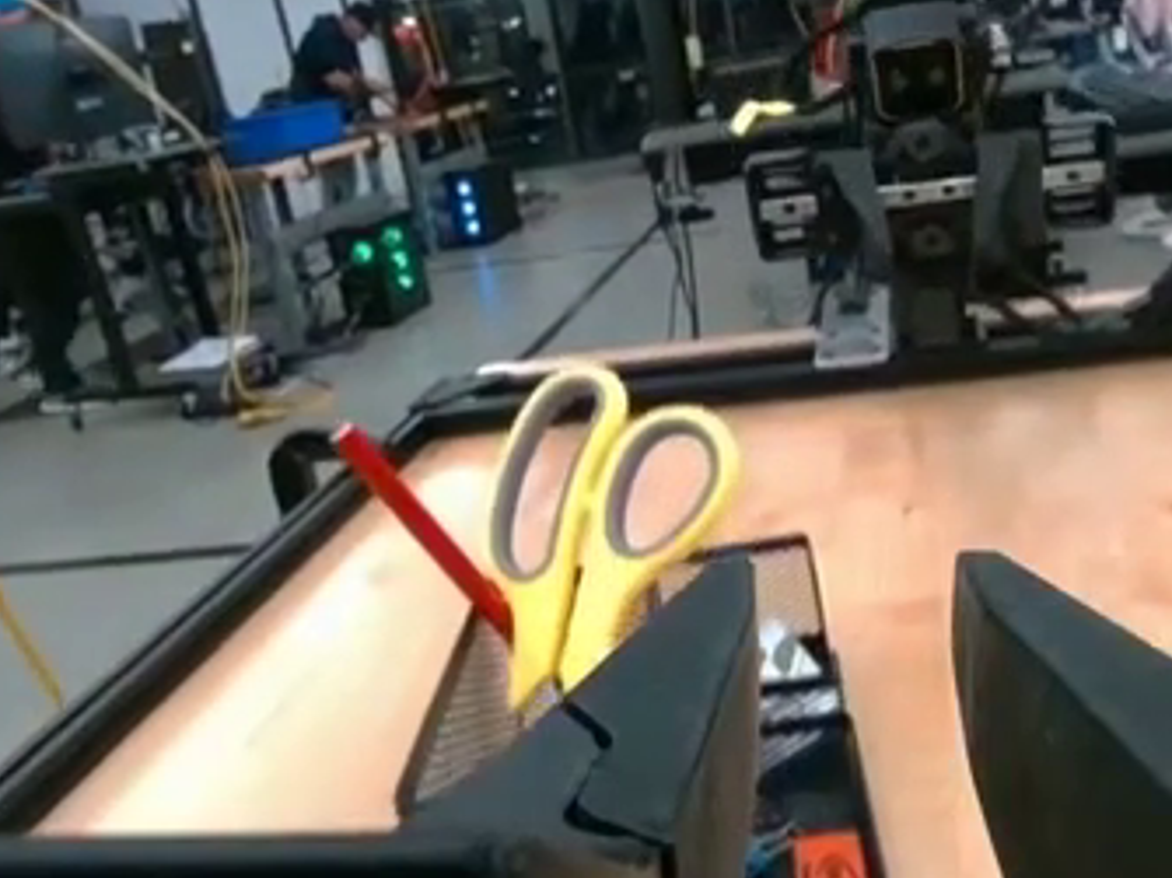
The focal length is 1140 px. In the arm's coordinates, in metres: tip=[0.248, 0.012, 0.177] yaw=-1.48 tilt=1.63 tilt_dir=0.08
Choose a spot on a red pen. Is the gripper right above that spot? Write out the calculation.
Red pen: pixel (425, 533)
Spot straight below the gripper: below the picture
Offset right in the picture ~ -0.105 m
Offset up in the picture ~ 0.183 m
Picture right, in the arm's axes = (cos(yaw), sin(yaw)) = (cos(-1.48), sin(-1.48)) = (0.091, -0.996)
Picture up, in the arm's axes = (-sin(yaw), cos(yaw)) = (0.996, 0.091)
Move = offset right * picture right + offset up * picture up = -0.105 * (0.091, -0.996) + 0.183 * (0.996, 0.091) = (0.173, 0.121) m
Goal = tip + move = (0.248, 0.012) + (0.173, 0.121) = (0.421, 0.133) m
Distance to move = sqrt(0.173**2 + 0.121**2) = 0.211 m
Lined up (within 0.02 m)? 0.211 >= 0.02, so no
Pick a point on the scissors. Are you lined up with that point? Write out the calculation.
Scissors: pixel (599, 508)
Spot straight below the gripper: below the picture
Offset right in the picture ~ -0.062 m
Offset up in the picture ~ 0.205 m
Picture right, in the arm's axes = (cos(yaw), sin(yaw)) = (cos(-1.48), sin(-1.48)) = (0.091, -0.996)
Picture up, in the arm's axes = (-sin(yaw), cos(yaw)) = (0.996, 0.091)
Move = offset right * picture right + offset up * picture up = -0.062 * (0.091, -0.996) + 0.205 * (0.996, 0.091) = (0.199, 0.080) m
Goal = tip + move = (0.248, 0.012) + (0.199, 0.080) = (0.447, 0.092) m
Distance to move = sqrt(0.199**2 + 0.080**2) = 0.214 m
Lined up (within 0.02 m)? 0.214 >= 0.02, so no
